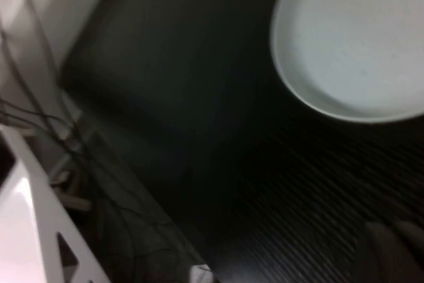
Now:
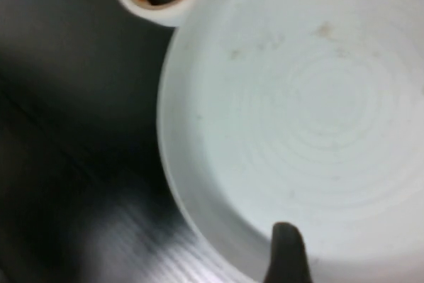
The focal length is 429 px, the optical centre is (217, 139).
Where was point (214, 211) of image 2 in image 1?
[305, 89]
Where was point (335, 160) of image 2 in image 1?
[395, 57]
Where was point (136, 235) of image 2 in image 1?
[240, 122]
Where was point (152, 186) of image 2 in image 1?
[257, 89]
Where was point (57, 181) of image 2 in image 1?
[184, 94]
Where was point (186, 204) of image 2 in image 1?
[287, 82]
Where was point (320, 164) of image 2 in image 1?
[385, 60]
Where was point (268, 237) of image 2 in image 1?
[341, 108]
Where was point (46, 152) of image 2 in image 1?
[179, 76]
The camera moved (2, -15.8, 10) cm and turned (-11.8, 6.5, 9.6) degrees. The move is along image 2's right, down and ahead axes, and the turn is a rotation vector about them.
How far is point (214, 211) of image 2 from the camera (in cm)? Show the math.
Match in image 1: (305, 89)
Lens distortion: small
Corrected for the turn = (305, 89) rotated by (11.8, -6.5, -9.6) degrees = (241, -13)
Shift in y = -13 - 211 = -224 px
Pixels from centre = -13 - 139 = -152 px
Depth = (focal length · move down - pixels from centre · move ahead) / shift = (429 · (-15.8) - (-152) · 10) / (-224) = (-6778.2 - (-1520)) / (-224) = -5258.2 / (-224) = 23.5 cm
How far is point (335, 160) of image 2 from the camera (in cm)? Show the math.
Match in image 1: (395, 57)
Lens distortion: small
Corrected for the turn = (395, 57) rotated by (11.8, -6.5, -9.6) degrees = (327, -60)
Shift in y = -60 - 160 = -220 px
Pixels from centre = -60 - 139 = -199 px
Depth = (focal length · move down - pixels from centre · move ahead) / shift = (429 · (-15.8) - (-199) · 10) / (-220) = (-6778.2 - (-1990)) / (-220) = -4788.2 / (-220) = 21.8 cm
